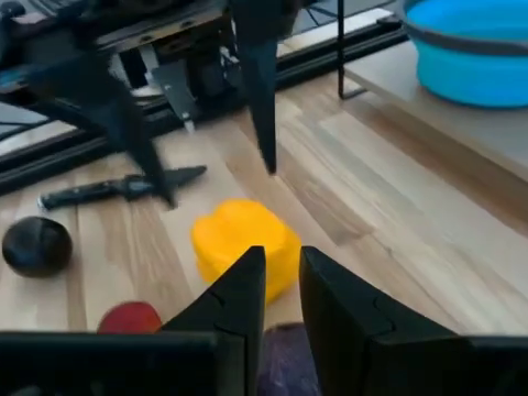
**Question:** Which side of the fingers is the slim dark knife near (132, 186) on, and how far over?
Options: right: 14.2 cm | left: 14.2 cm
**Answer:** left: 14.2 cm

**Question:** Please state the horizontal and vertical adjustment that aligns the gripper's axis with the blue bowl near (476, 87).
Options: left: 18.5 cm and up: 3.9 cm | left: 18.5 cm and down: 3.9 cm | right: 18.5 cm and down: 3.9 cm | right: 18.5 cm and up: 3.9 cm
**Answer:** right: 18.5 cm and up: 3.9 cm

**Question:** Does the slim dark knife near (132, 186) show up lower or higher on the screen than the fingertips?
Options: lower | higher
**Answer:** higher

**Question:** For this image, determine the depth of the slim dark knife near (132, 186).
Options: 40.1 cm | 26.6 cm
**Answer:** 40.1 cm

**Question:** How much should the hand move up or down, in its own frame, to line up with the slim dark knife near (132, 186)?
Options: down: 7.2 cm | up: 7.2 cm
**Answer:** down: 7.2 cm

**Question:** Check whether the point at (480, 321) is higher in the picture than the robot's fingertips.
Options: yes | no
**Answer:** no

